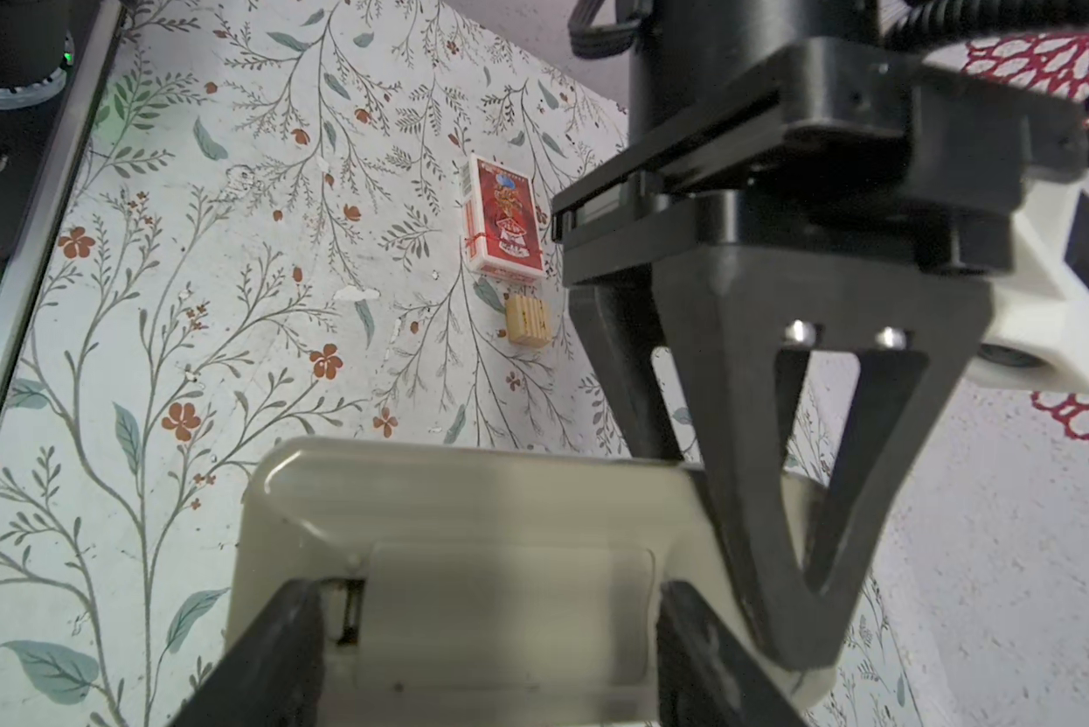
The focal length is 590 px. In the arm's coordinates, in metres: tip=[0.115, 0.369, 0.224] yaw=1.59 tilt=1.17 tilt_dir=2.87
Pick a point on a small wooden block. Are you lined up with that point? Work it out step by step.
Small wooden block: pixel (526, 310)
Spot straight below the gripper: (470, 617)
Offset right in the image ≈ 0.170 m
Offset up in the image ≈ 0.214 m
Image right, in the arm's axes = (cos(yaw), sin(yaw)) = (cos(1.59), sin(1.59)) = (-0.019, 1.000)
Image up, in the arm's axes = (-sin(yaw), cos(yaw)) = (-1.000, -0.019)
Move = offset right × image right + offset up × image up = 0.170 × (-0.019, 1.000) + 0.214 × (-1.000, -0.019) = (-0.217, 0.166) m
New position = tip + move = (0.115, 0.369) + (-0.217, 0.166) = (-0.102, 0.535) m
Distance to move = √((-0.217)² + 0.166²) = 0.273 m
Lined up (within 0.02 m)? 0.273 ≥ 0.02, so no
